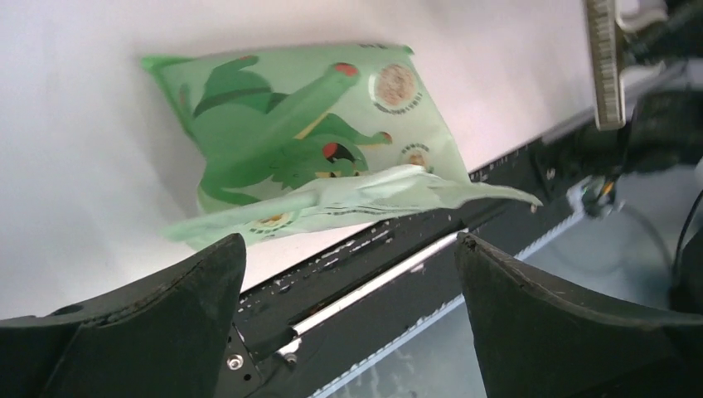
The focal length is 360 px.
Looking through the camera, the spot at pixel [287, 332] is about thirty-five centimetres away.
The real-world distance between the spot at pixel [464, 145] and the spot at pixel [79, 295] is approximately forty-two centimetres.
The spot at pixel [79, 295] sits twenty-nine centimetres from the camera.
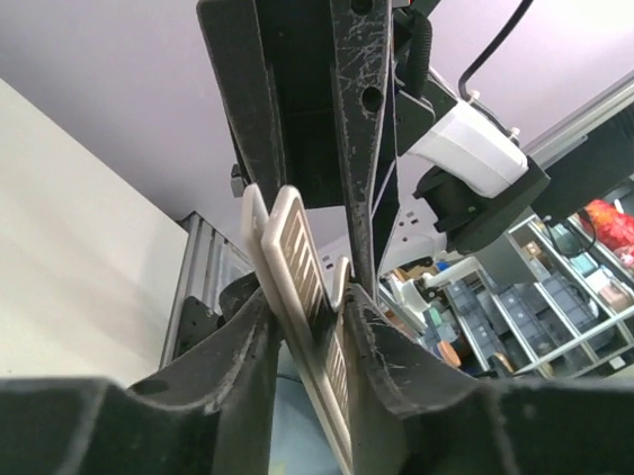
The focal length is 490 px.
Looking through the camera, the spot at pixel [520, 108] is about seventy-eight centimetres away.
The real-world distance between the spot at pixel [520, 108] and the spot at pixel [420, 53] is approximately fifty-seven centimetres.
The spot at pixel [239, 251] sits eighty-eight centimetres from the camera.
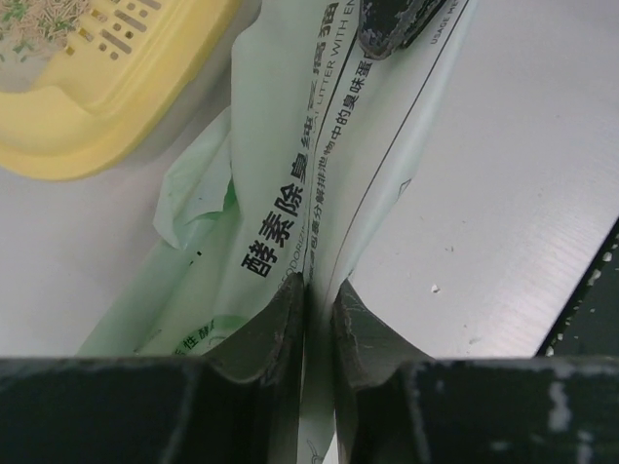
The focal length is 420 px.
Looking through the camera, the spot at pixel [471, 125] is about twenty-seven centimetres away.
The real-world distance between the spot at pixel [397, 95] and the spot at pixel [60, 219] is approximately twenty-nine centimetres.
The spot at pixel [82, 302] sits thirty-one centimetres from the camera.
